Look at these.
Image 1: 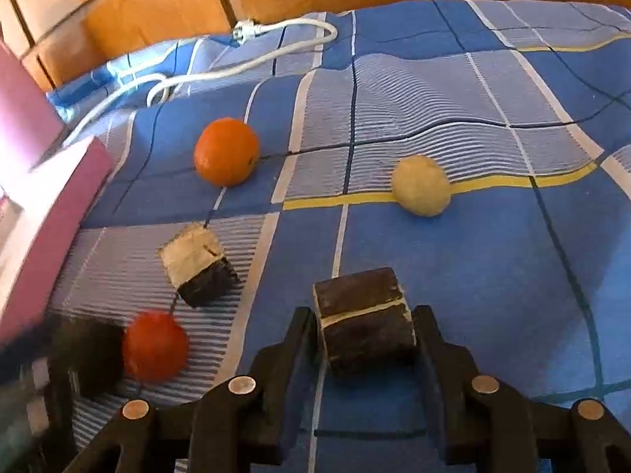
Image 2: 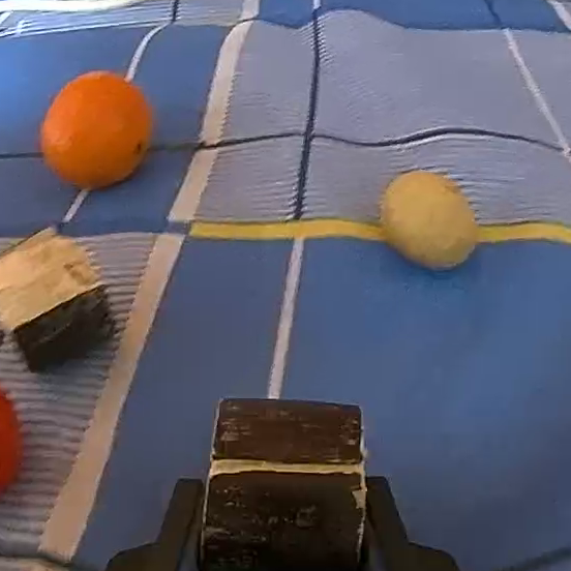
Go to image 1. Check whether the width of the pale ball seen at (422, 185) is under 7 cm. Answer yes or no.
Yes.
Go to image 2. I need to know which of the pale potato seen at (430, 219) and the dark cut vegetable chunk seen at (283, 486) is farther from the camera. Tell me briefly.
The pale potato.
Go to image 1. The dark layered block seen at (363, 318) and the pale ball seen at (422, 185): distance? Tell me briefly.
6.9 cm or so.
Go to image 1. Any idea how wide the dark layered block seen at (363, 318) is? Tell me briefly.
Best guess: 2.7 cm.
